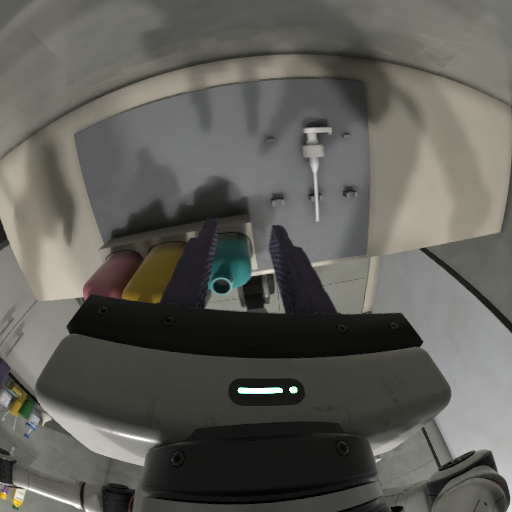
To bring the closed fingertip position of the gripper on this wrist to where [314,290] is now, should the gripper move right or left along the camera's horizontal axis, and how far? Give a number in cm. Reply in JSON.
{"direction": "right", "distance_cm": 4.0}

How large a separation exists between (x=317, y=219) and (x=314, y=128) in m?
0.131

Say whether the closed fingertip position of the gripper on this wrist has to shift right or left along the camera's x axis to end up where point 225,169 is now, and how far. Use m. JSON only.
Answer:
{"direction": "left", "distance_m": 0.032}

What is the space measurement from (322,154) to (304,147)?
0.084ft

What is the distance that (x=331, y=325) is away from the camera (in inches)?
3.05

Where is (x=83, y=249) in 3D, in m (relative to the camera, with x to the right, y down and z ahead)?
(-0.319, -0.012, 0.354)

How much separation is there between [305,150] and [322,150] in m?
0.023

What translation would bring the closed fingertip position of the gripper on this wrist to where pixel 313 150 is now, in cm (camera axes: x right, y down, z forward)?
(8.5, -11.7, 7.0)

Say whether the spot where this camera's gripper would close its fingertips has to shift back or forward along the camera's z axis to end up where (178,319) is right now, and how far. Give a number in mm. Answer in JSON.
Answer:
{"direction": "back", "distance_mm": 136}

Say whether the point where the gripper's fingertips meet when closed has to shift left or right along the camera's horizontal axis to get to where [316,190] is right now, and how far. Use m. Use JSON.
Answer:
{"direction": "right", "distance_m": 0.095}

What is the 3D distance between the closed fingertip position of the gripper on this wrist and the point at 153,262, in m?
0.130

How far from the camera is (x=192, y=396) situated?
4.7 cm

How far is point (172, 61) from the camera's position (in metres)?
0.214

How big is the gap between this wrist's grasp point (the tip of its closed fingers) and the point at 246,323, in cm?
13.9

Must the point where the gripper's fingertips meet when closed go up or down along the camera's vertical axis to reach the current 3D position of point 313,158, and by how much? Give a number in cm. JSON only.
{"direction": "up", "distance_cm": 11.1}

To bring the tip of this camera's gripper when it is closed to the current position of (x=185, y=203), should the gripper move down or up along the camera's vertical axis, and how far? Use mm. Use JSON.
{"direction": "up", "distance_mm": 58}

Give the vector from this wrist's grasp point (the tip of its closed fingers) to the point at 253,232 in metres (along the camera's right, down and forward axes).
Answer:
(0.007, -0.017, 0.148)

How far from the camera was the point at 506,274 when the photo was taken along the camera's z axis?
1.275 feet

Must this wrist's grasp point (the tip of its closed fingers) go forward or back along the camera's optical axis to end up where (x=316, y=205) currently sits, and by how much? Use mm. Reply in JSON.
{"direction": "forward", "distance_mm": 117}

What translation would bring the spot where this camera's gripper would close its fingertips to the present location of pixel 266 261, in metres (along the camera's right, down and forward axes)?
(0.028, 0.028, 0.172)
